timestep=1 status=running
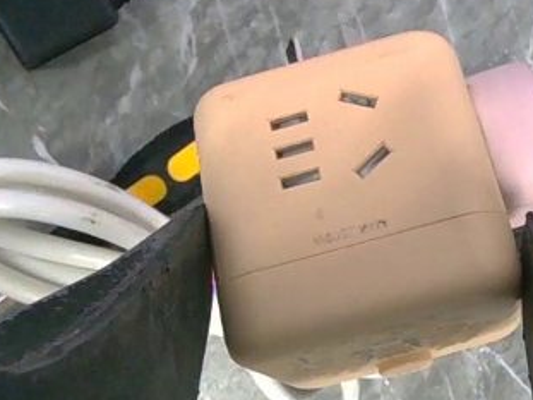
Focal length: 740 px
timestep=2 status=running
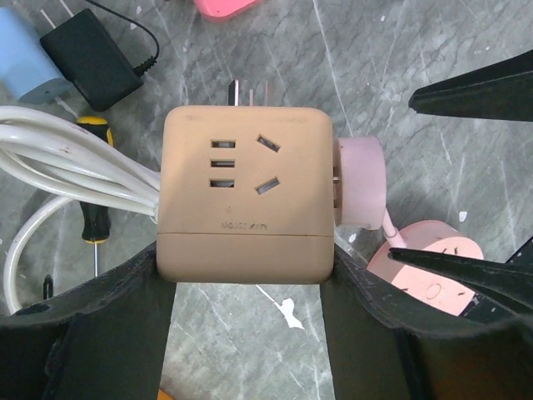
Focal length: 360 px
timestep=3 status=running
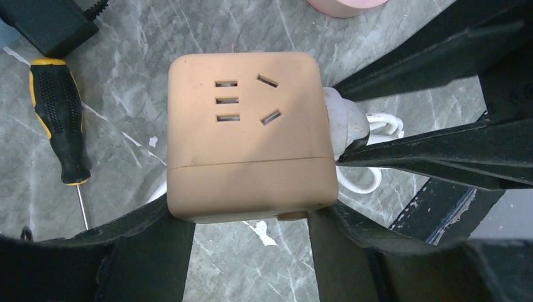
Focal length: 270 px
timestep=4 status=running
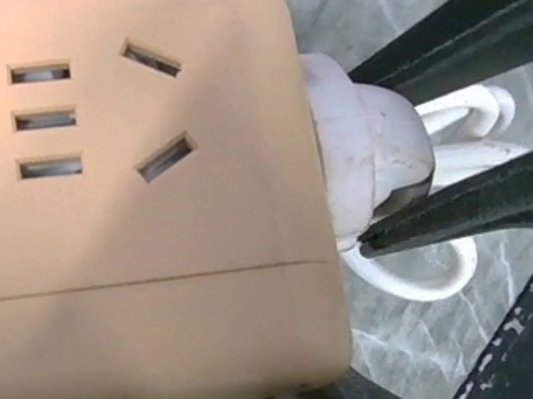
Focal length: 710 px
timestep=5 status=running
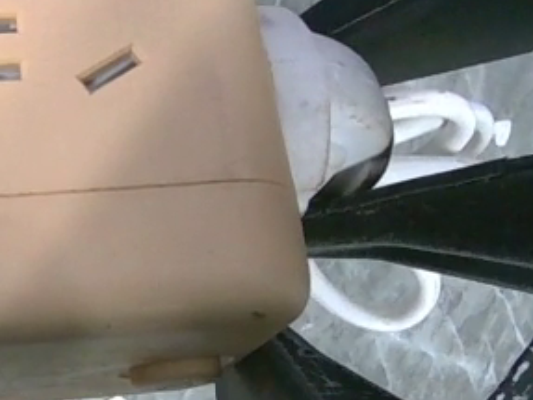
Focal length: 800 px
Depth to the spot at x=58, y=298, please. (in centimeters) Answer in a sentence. Looking through the camera, the spot at x=58, y=298 is about 8.2cm away.
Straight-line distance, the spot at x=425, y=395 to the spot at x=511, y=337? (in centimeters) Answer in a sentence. The spot at x=511, y=337 lies at a distance from the spot at x=425, y=395 of about 4.3cm.
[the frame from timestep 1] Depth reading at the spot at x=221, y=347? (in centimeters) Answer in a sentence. The spot at x=221, y=347 sits 29.7cm from the camera.
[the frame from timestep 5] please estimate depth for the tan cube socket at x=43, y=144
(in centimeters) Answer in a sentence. The camera depth at the tan cube socket at x=43, y=144 is 8.7cm.
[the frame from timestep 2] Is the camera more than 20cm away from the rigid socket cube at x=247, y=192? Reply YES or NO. NO
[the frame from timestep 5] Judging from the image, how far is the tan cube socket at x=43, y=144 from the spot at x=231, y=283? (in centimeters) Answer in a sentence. The direct distance between the tan cube socket at x=43, y=144 and the spot at x=231, y=283 works out to 2.6cm.
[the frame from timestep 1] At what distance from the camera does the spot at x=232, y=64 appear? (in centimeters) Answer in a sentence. The spot at x=232, y=64 has a depth from the camera of 29.0cm.
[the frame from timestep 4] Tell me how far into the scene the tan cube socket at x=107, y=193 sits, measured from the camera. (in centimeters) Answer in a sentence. The estimated depth of the tan cube socket at x=107, y=193 from the camera is 8.6cm.
